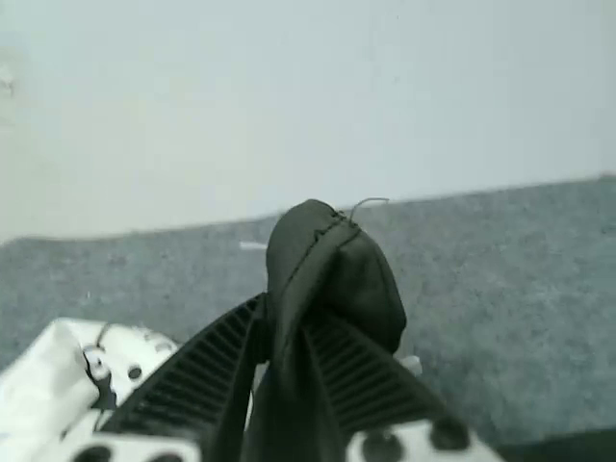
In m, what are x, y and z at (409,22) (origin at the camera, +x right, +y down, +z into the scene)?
(0.089, -0.181, 0.376)

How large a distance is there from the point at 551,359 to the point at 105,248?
45.8 cm

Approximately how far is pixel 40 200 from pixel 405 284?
1.368 feet

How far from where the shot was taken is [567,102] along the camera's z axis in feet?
1.33

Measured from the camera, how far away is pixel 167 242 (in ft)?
1.62

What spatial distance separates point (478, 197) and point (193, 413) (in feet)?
1.36

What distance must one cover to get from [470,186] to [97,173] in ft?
1.30

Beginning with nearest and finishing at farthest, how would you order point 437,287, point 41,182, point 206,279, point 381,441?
point 381,441 → point 437,287 → point 206,279 → point 41,182

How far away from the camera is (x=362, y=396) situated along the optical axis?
0.09m

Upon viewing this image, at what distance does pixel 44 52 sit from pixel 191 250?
229 mm

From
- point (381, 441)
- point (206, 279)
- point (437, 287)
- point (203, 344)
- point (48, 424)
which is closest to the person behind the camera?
point (381, 441)

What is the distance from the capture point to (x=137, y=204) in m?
0.49

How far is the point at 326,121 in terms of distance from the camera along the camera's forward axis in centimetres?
42.6

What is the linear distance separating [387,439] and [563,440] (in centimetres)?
20.5

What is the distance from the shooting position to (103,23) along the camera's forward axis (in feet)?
1.26

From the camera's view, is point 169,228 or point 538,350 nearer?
point 538,350

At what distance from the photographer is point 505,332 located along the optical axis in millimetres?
292

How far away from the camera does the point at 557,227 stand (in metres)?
0.38

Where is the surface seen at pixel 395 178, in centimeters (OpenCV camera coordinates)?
(9.3, -5.7, 45.4)

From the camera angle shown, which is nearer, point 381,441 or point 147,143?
point 381,441

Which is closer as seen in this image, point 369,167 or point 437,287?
point 437,287

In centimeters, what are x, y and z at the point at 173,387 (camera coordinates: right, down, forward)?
(-2.8, 3.2, 9.1)

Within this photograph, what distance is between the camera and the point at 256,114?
1.396ft
